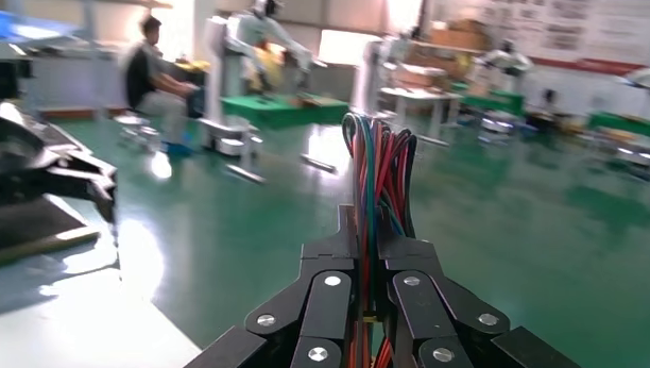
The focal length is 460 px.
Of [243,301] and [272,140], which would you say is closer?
[243,301]

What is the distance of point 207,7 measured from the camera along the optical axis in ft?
17.187

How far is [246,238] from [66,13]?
3588 millimetres

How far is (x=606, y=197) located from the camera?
465.3 centimetres

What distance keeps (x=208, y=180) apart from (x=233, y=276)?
1635mm

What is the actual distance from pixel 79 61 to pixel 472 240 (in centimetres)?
451.1

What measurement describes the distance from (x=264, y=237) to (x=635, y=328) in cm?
229.6

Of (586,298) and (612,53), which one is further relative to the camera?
(612,53)

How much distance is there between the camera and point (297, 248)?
9.838 ft

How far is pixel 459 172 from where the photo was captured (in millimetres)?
5122

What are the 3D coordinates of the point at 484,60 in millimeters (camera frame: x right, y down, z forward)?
(2459, -1894, 7192)

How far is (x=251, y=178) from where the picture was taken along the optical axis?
416.9cm

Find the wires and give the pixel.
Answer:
[376,184]

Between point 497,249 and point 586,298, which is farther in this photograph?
point 497,249

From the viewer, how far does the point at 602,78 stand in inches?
250.80

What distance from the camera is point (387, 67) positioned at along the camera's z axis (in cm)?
644.1

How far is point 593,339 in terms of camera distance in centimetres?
243.0

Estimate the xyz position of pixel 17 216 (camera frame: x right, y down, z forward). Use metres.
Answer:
(-1.281, 0.137, 1.936)
